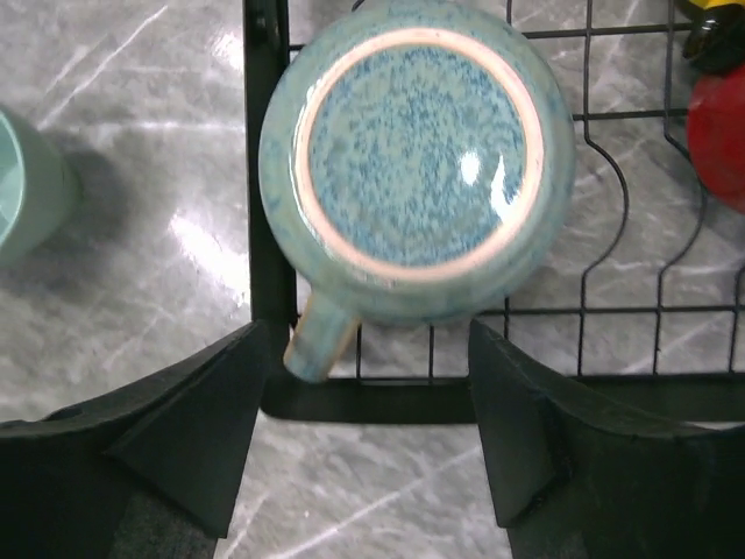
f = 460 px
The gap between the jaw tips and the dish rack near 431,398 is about 61mm.
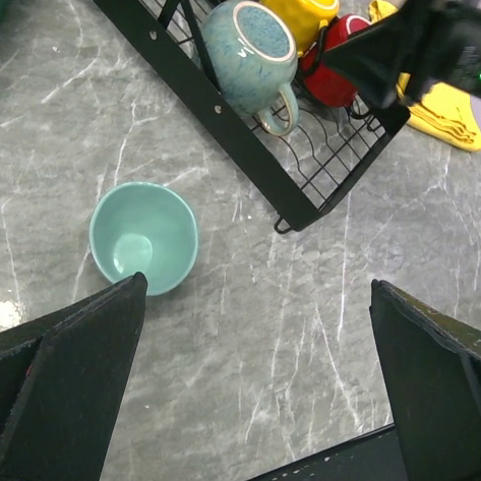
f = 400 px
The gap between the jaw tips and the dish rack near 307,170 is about 392mm.
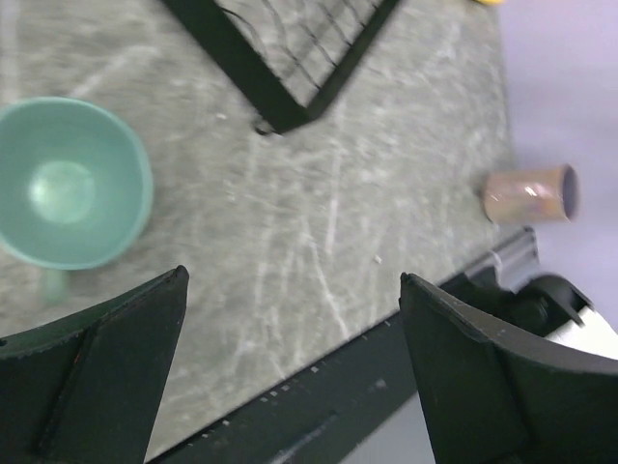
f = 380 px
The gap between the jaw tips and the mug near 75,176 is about 195mm.
